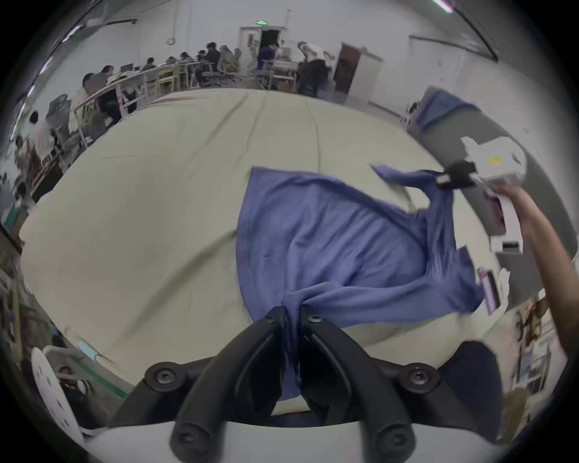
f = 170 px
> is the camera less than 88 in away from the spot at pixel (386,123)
yes
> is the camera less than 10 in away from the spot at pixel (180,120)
no
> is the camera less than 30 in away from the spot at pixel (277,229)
yes
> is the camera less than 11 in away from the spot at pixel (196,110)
no
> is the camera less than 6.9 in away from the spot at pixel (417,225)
no
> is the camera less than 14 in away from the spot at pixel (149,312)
yes
